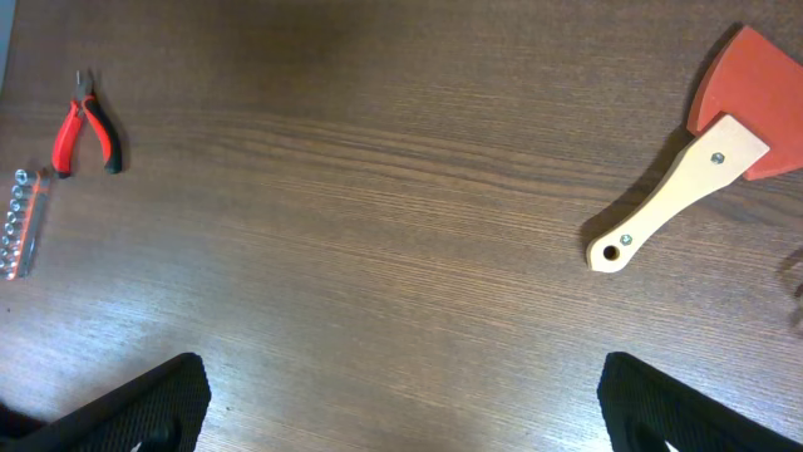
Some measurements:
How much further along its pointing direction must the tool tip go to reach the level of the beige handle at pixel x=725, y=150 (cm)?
Roughly 18.9 centimeters.

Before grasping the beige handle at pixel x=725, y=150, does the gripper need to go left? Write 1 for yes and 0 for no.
0

